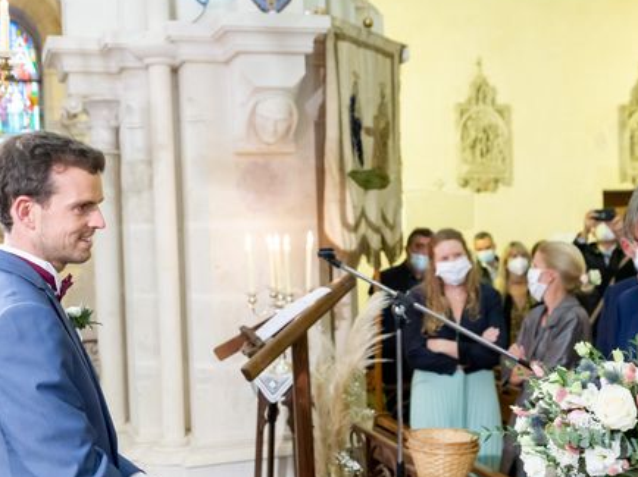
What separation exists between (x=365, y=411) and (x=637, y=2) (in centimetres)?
963

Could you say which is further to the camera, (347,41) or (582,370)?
(347,41)

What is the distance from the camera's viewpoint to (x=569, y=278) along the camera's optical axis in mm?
3932

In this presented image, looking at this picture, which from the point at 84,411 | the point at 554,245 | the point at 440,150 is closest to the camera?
the point at 84,411

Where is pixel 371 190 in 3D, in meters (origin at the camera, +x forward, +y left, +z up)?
(4.53, -0.28, 0.26)

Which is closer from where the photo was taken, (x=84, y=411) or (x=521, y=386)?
(x=84, y=411)

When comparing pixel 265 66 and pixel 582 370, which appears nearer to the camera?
pixel 582 370

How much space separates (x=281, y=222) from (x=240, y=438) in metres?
1.14

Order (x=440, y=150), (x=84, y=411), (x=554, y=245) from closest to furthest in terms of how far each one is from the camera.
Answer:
(x=84, y=411), (x=554, y=245), (x=440, y=150)

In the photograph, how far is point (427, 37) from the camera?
1085 centimetres

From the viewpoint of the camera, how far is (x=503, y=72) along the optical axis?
1115 cm

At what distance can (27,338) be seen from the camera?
1.77 m

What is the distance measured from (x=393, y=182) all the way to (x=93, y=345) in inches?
137

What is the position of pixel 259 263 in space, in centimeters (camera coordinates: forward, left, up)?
(446, 31, -13)

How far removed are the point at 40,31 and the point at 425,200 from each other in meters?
5.53

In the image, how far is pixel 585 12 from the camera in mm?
11407

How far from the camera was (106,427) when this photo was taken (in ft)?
6.61

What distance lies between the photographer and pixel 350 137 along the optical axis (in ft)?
14.4

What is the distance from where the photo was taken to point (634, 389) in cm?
185

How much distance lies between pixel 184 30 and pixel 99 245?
1.45 metres

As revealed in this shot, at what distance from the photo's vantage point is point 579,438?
5.95 ft

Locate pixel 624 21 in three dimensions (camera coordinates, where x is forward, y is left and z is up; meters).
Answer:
(11.57, -4.15, 2.96)

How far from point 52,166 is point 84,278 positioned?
718 cm
